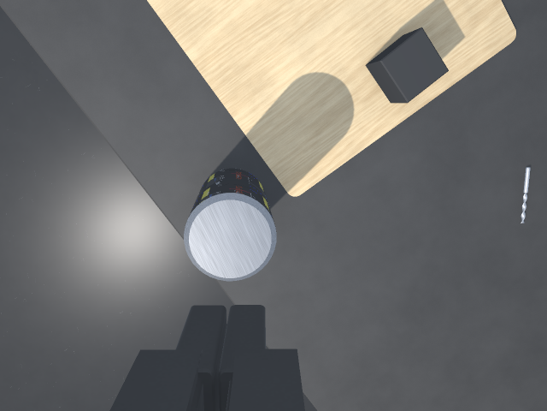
Query: The can located at 230,227 within 3 inches of the fingers' ends? Yes or no?
Result: no
Query: Along the approach axis only, how far from the fingertips to the cube located at 407,67?
Result: ~10.4 inches
Query: How far are you from the point at 85,27? Measure from the fingertips.
Result: ~13.8 inches
Query: Please estimate how far the drill bit located at 526,191 lies ahead of the gripper tips along its pointing axis.
Result: ~12.4 inches
Query: Looking at the gripper, is the cube located at 407,67 off to its left or its right?
Result: right
